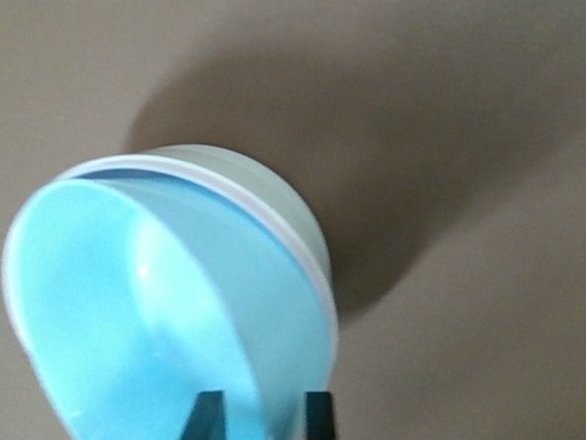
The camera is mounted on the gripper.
Where in the image can you see the blue bowl? Answer: 142,317
